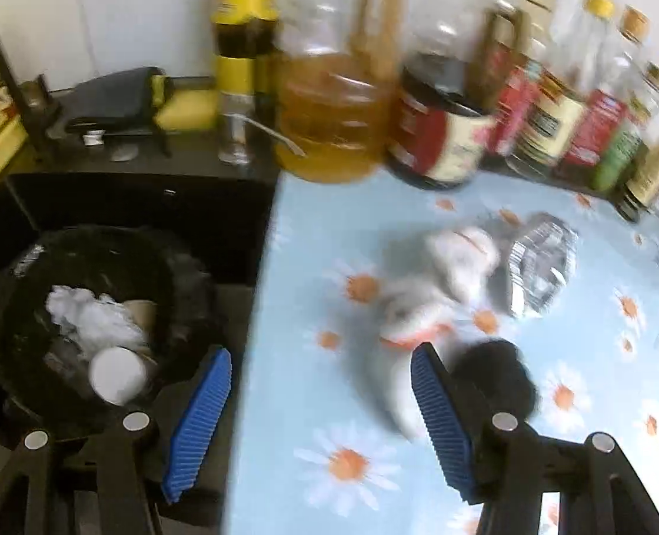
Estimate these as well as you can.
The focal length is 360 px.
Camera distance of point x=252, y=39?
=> 28.6 centimeters or so.
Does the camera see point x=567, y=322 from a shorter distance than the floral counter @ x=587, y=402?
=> no
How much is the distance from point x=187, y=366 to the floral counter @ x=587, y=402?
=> 36.6 centimeters or so.
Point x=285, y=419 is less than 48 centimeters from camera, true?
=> yes
